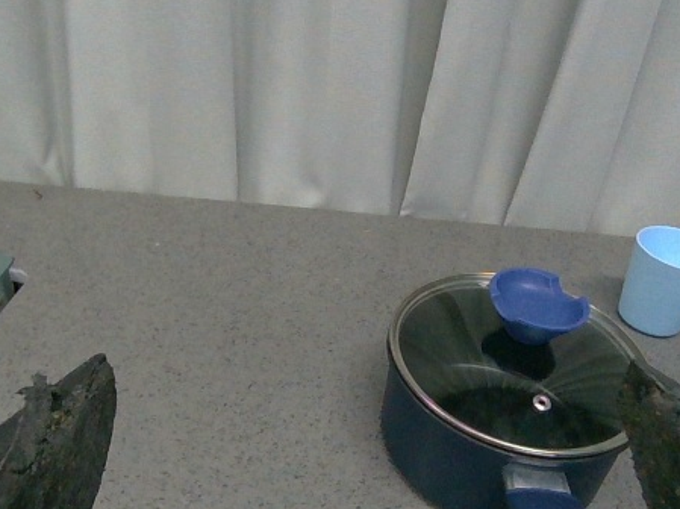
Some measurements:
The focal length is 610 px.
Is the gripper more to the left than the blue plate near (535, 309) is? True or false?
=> true
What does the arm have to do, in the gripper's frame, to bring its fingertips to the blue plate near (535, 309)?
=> 5.2 inches right, 5.7 inches down, 9.2 inches forward
